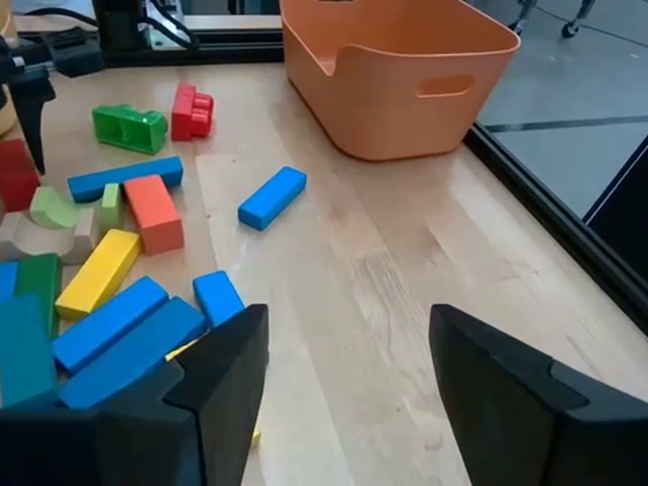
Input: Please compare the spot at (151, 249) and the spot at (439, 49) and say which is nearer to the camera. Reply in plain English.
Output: The spot at (151, 249) is closer to the camera.
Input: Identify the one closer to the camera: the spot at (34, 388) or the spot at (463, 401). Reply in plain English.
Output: The spot at (463, 401) is closer.
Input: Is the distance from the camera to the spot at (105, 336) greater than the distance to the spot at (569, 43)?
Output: Nope.
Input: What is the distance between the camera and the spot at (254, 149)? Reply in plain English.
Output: 45.0 cm.
